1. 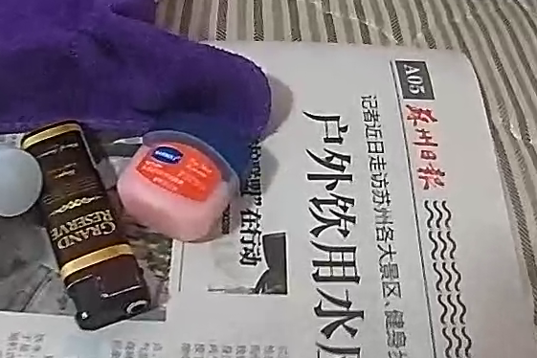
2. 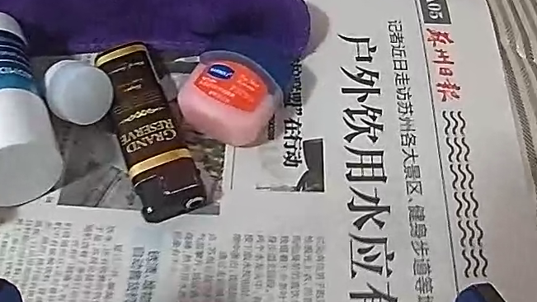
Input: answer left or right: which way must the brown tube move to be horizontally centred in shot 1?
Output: right
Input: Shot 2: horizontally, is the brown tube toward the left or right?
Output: left
